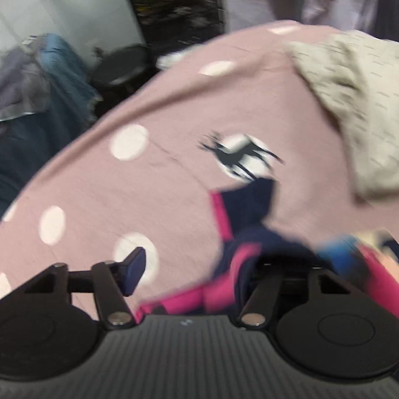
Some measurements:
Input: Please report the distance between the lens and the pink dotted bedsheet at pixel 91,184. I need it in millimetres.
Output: 332 millimetres
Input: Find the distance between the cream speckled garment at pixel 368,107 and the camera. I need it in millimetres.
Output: 193 millimetres
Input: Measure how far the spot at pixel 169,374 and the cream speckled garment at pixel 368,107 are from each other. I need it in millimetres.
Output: 291 millimetres
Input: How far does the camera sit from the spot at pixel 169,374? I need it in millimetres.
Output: 43 millimetres
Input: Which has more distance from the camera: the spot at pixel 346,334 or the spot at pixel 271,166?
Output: the spot at pixel 271,166
